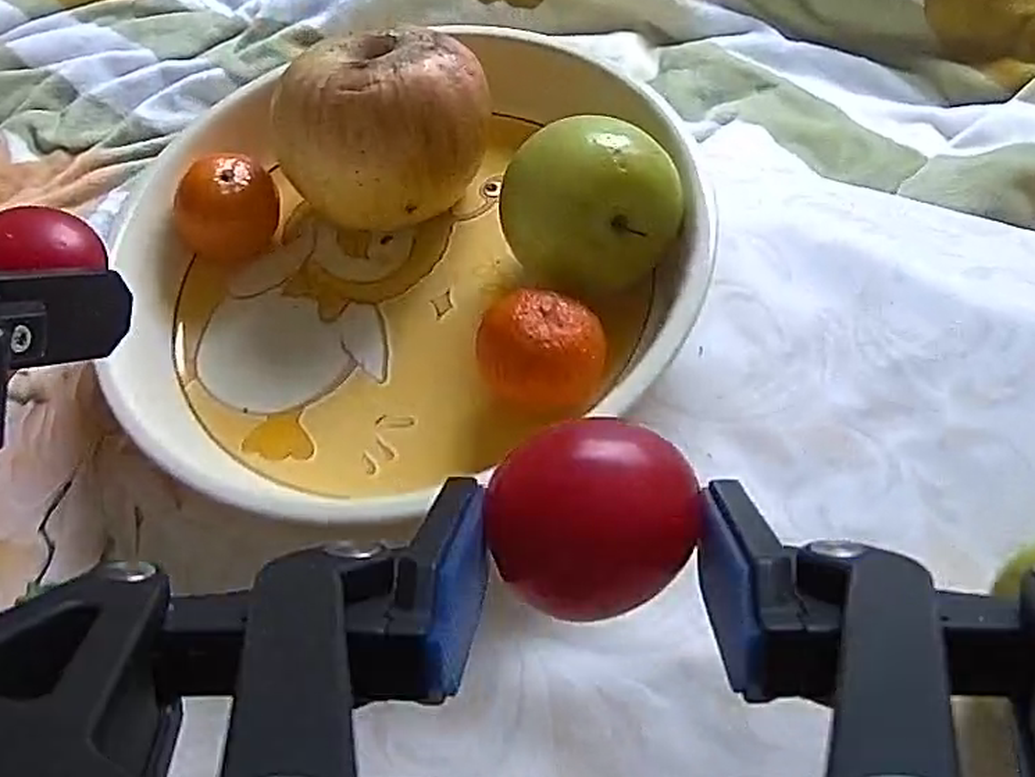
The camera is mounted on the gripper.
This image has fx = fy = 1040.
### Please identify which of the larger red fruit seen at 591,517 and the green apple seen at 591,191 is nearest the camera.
The larger red fruit.

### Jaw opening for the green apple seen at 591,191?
5.3 cm.

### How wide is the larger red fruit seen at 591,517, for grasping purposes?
2.8 cm.

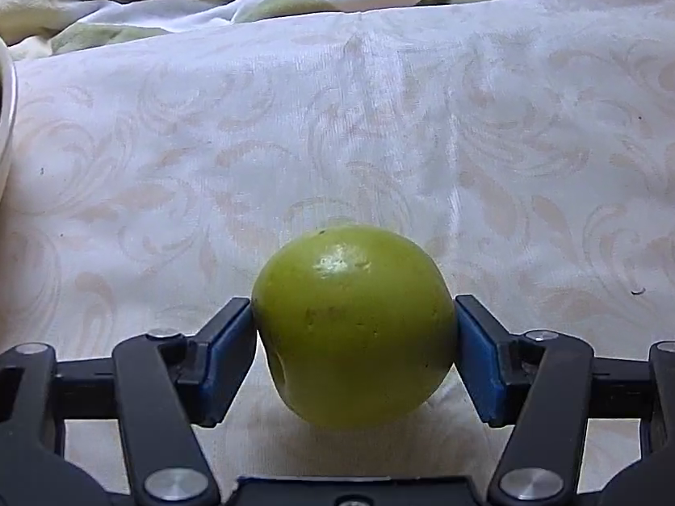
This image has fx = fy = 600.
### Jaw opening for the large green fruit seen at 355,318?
4.2 cm.

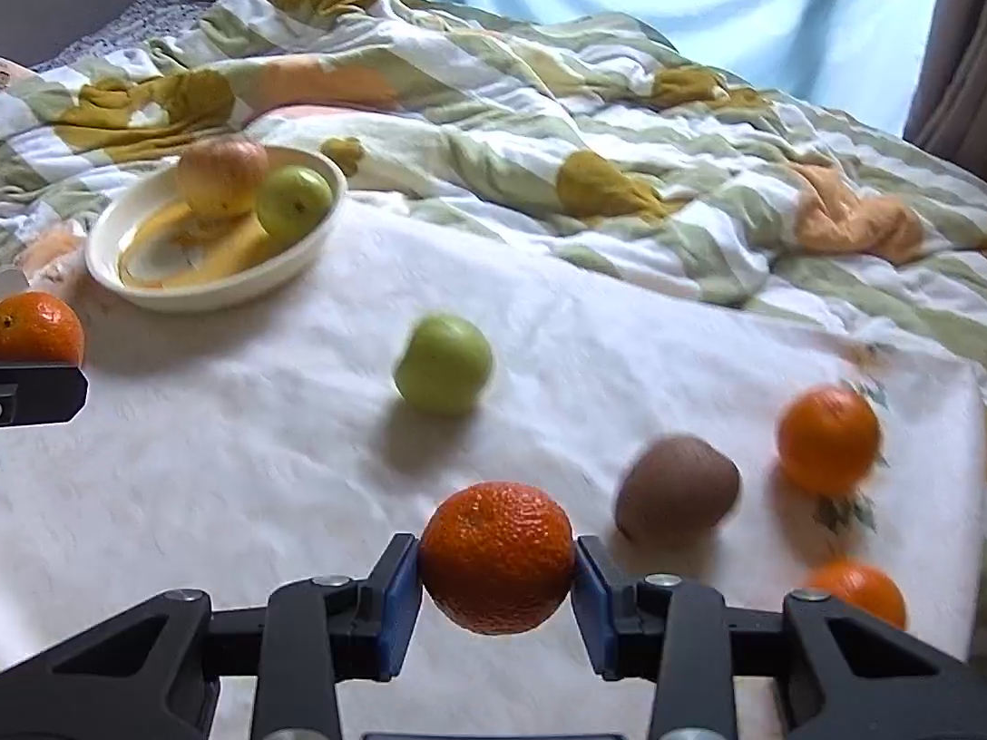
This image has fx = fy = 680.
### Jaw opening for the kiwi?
4.6 cm.

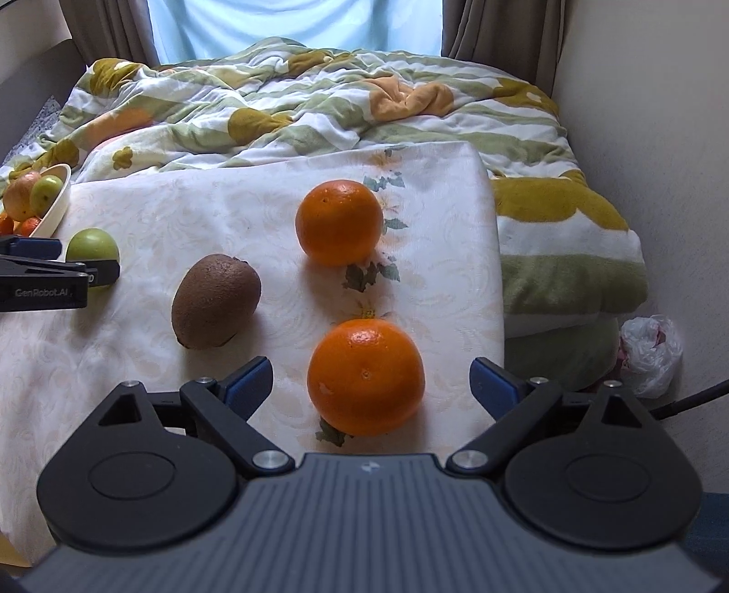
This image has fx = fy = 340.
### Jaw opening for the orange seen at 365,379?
5.4 cm.

